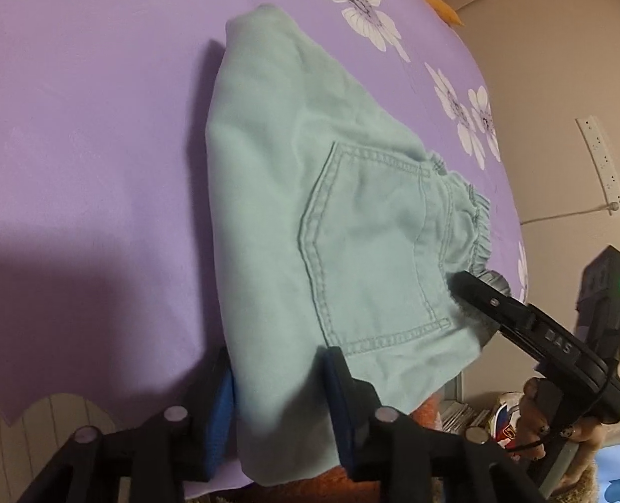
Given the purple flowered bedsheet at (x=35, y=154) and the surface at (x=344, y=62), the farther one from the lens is the surface at (x=344, y=62).
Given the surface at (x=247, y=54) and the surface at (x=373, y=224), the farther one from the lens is the surface at (x=373, y=224).
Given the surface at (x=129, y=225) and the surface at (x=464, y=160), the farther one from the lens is the surface at (x=464, y=160).
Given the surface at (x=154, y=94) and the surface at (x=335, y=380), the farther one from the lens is the surface at (x=154, y=94).
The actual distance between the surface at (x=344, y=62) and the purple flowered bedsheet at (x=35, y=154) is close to 10.5 inches.
